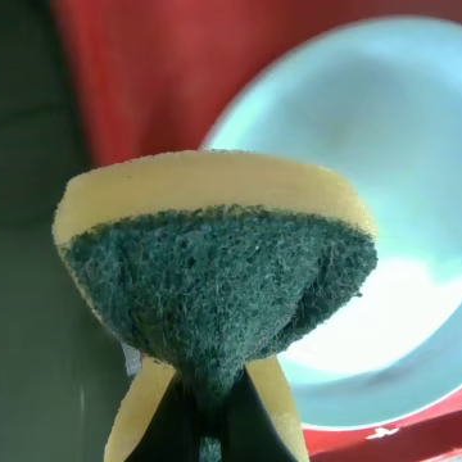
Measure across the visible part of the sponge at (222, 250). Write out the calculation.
Actual size ~ 4.6 cm
Edges: (130, 162), (306, 331)
Size in pixels = sqrt((306 - 130)**2 + (331 - 162)**2) = 244 px
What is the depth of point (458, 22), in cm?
17.7
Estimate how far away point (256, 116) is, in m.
0.172
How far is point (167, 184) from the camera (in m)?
0.069
